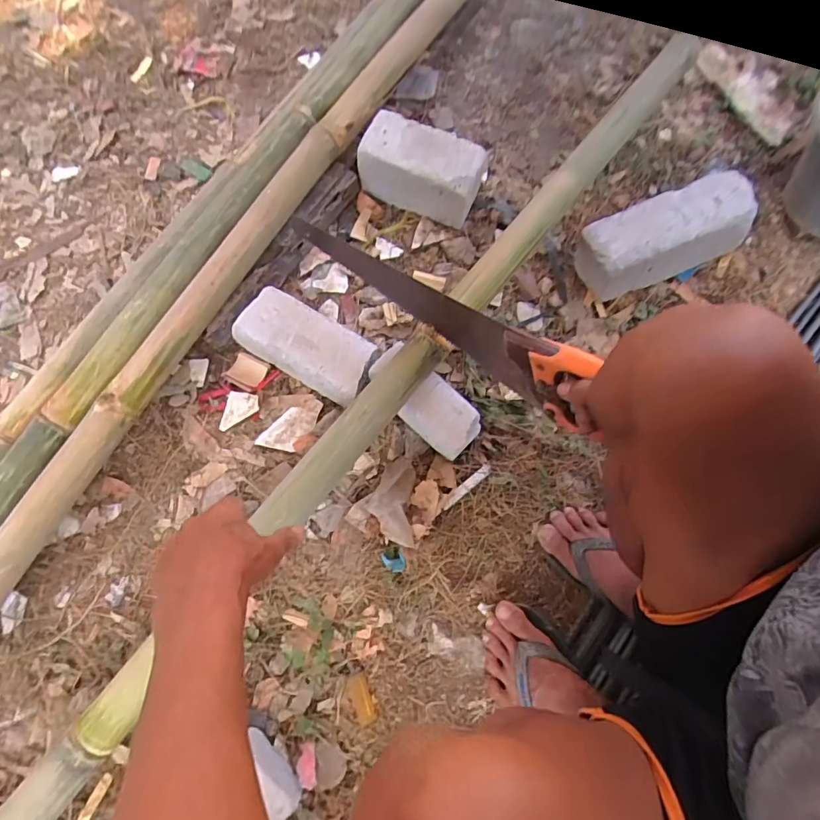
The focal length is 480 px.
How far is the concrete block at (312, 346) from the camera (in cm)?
75.3
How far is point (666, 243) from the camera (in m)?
0.726
